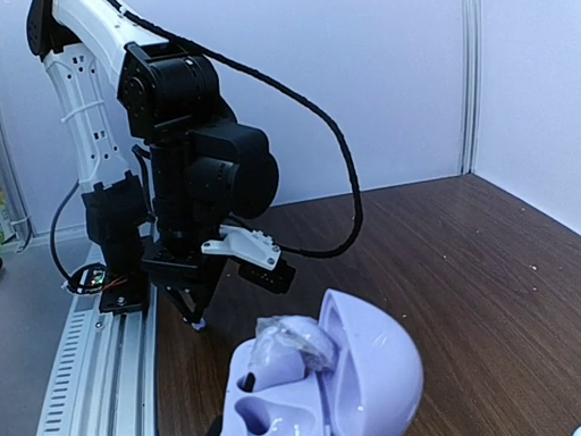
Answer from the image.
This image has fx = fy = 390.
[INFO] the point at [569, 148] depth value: 58.0 centimetres
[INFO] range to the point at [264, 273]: 36.9 centimetres
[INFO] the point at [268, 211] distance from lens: 71.9 centimetres
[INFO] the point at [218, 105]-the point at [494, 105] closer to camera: the point at [218, 105]
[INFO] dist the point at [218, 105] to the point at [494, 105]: 69.2 centimetres
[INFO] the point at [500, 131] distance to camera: 76.1 centimetres
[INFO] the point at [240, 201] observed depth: 29.5 centimetres
